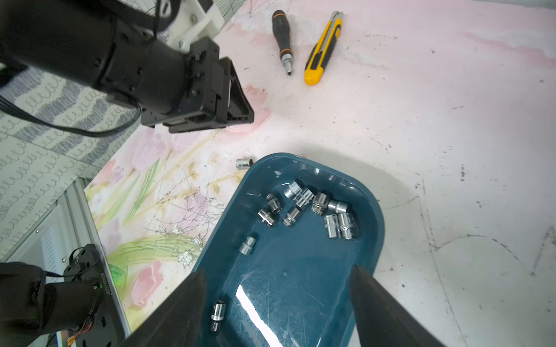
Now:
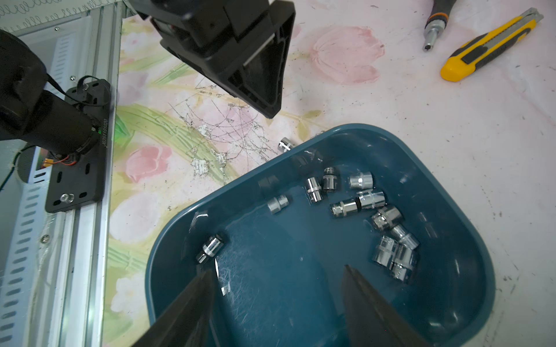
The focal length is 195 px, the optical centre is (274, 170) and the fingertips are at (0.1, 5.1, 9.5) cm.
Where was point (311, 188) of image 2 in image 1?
[263, 218]
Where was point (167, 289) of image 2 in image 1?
out of view
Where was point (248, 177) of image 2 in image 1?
[212, 238]
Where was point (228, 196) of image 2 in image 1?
[207, 262]
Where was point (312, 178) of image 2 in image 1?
[260, 210]
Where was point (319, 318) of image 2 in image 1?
[318, 307]
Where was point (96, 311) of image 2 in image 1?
out of view
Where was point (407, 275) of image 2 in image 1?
[352, 232]
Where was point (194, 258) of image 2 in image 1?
[209, 330]
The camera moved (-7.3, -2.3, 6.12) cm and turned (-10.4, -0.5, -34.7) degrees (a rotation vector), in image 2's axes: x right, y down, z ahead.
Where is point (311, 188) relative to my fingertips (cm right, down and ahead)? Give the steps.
In image 1: (263, 218)
Lens distortion: small
Corrected for the turn = (263, 218) rotated by (10.4, 0.5, 34.7) degrees = (250, 170)
Shift in x = 250 - 311 = -61 px
Pixels from centre = 250 - 274 = -24 px
Depth = (focal length * move right - pixels from centre * move ahead) / shift = (195 * (-7.3) - (-24) * 6.12) / (-61) = (-1423.5 - (-146.88)) / (-61) = -1276.62 / (-61) = 20.9 cm
Right of the camera = (x - centre x) * depth / focal length = (311 - 274) * 20.9 / 195 = 4.0 cm
Down from the camera = (y - centre y) * depth / focal length = (188 - 170) * 20.9 / 195 = 1.9 cm
Offset = (right, down, depth) - fingertips = (4.0, 1.9, 20.9) - (0.1, 5.1, 9.5) = (3.9, -3.2, 11.4) cm
Between the fingers? no
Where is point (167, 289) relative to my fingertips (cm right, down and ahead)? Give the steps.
In image 1: out of view, so can't triangulate
Estimated depth ~ 17.3 cm
Right of the camera ~ -9.5 cm
Down from the camera ~ 9.9 cm
Offset = (right, down, depth) - fingertips = (-9.5, 9.9, 17.3) - (0.1, 5.1, 9.5) = (-9.6, 4.8, 7.8) cm
Between the fingers? no
